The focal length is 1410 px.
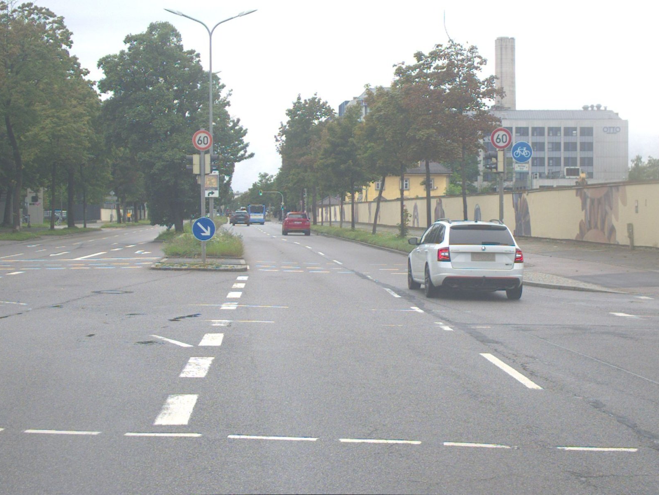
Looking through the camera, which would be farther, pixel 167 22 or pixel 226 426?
pixel 167 22

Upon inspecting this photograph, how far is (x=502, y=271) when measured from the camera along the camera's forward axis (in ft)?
80.2

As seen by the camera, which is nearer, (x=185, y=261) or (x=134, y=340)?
(x=134, y=340)

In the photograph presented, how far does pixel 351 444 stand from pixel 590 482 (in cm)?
174

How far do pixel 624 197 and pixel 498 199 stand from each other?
24444 mm

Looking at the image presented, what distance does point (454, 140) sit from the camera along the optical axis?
51.7 metres

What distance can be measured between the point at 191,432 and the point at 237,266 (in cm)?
2607

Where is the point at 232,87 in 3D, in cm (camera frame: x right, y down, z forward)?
(-514, -840, 7444)

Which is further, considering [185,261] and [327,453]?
[185,261]

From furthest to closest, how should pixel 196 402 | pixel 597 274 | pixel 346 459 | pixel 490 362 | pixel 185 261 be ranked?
pixel 185 261 → pixel 597 274 → pixel 490 362 → pixel 196 402 → pixel 346 459

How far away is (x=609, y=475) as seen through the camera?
8.53m

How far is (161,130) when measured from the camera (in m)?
71.2

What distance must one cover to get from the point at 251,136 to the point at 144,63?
6852 mm

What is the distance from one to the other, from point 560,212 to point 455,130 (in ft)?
53.0

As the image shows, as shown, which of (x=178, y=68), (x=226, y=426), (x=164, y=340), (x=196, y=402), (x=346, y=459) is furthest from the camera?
(x=178, y=68)

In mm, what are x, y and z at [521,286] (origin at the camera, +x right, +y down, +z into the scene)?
(3329, 664, 24521)

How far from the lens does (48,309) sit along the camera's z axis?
2145cm

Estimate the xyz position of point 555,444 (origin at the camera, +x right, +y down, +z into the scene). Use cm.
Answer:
(154, 133, 964)

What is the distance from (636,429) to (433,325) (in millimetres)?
8900

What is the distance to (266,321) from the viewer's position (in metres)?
19.6

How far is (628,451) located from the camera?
9404mm

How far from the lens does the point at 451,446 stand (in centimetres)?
936

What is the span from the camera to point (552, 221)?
61208mm
